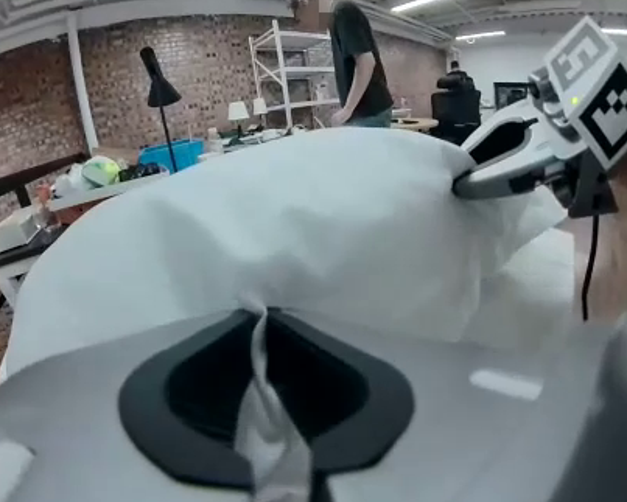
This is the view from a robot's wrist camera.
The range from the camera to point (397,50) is 156.5 inches.
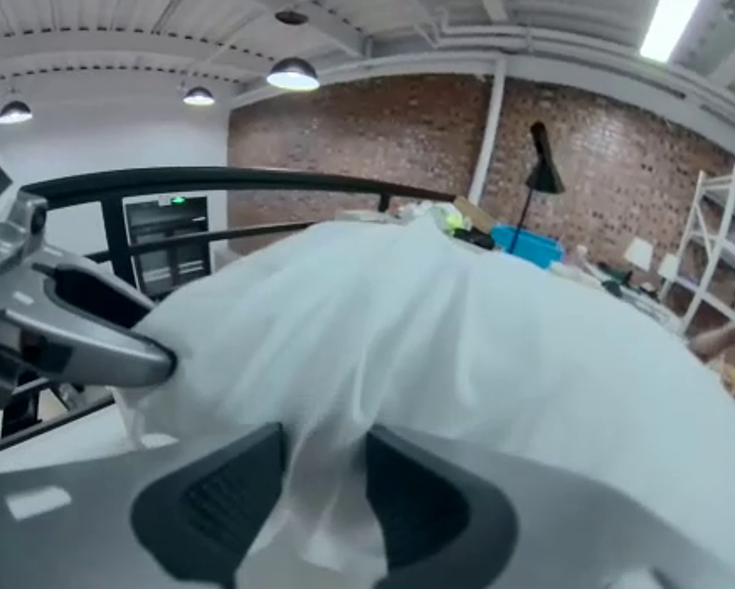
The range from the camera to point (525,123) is 85.1 inches.
